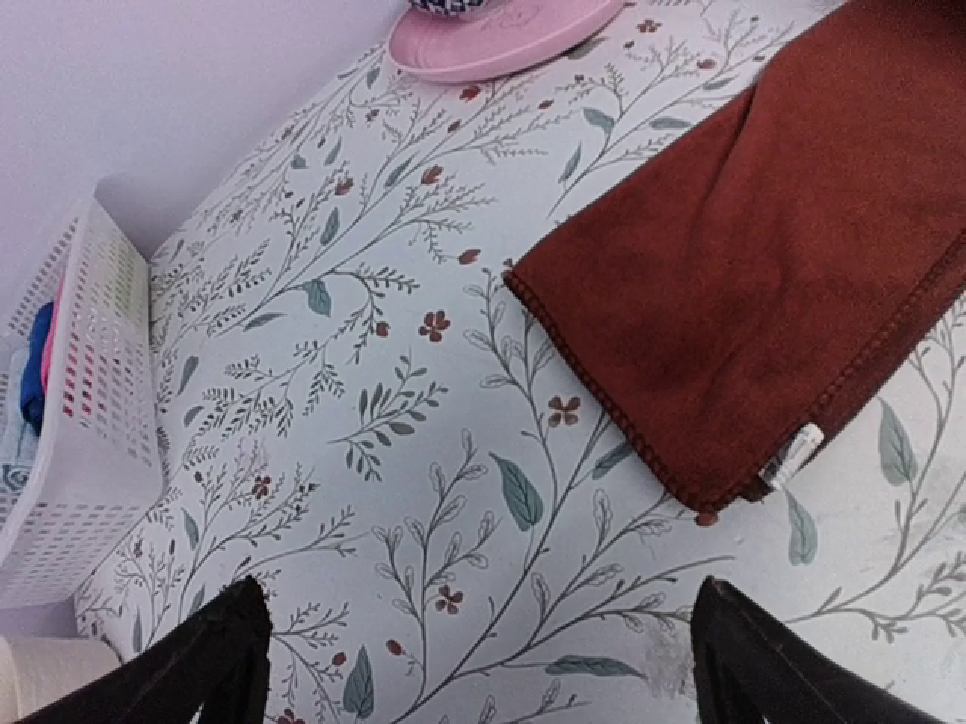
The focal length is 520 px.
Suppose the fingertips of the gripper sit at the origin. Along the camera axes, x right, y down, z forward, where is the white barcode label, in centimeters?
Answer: (10.1, -2.1, 4.8)
